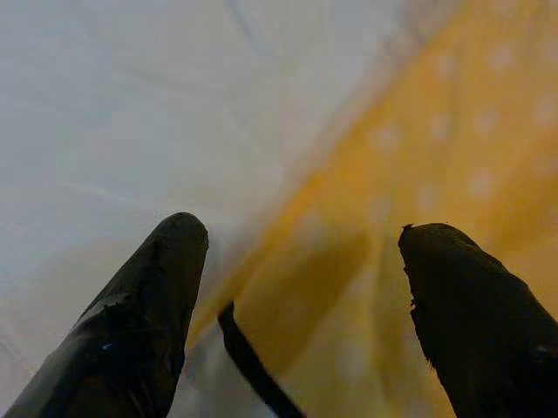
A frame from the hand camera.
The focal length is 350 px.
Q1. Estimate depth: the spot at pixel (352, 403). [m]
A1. 0.103

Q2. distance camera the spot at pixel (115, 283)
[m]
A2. 0.068

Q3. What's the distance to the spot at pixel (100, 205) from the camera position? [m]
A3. 0.123

